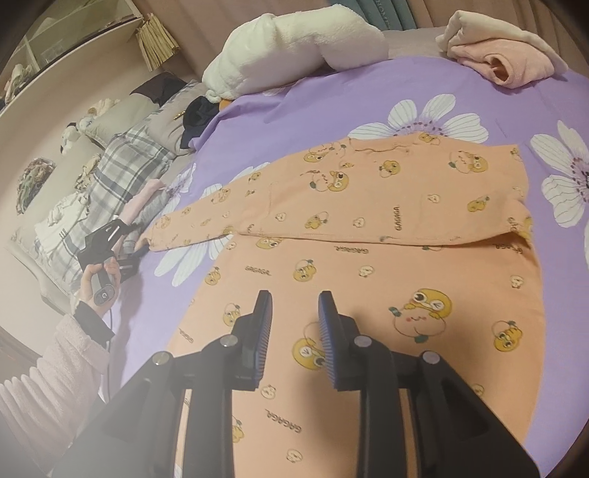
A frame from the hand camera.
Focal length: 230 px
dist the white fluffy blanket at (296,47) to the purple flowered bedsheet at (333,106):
0.155 metres.
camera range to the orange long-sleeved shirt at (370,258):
0.192 metres.
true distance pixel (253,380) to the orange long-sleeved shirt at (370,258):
0.153 metres.
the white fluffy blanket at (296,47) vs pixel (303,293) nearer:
Pixel (303,293).
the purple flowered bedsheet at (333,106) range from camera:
0.394 metres.
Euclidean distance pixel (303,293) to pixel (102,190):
0.877 metres.
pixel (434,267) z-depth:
0.157 metres.
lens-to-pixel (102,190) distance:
0.618 metres.
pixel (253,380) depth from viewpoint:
0.066 metres.
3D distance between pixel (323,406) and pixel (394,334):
0.074 metres.
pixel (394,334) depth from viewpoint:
0.142 metres.
